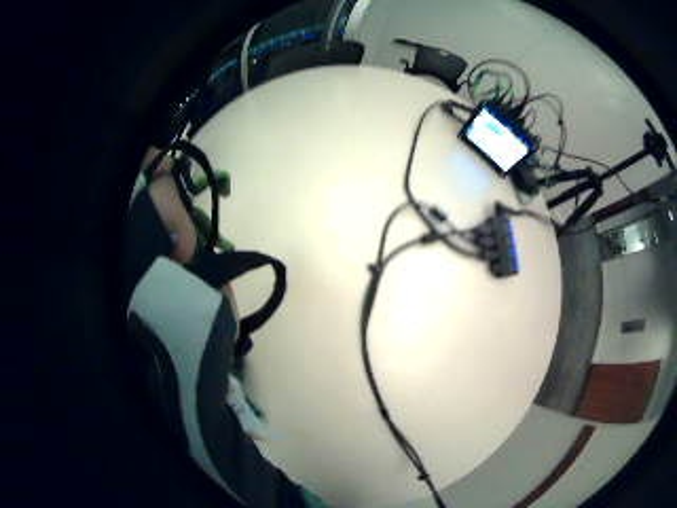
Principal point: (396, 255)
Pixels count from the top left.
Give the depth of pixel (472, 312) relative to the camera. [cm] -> Roughly 19.9 centimeters.
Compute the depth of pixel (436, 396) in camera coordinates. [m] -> Roughly 0.162 meters.
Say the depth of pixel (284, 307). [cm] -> Roughly 14.6 centimeters.
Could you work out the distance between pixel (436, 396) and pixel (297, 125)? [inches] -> Roughly 17.5 inches.
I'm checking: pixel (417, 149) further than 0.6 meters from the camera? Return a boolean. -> False
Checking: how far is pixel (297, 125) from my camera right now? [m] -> Roughly 0.202 meters.
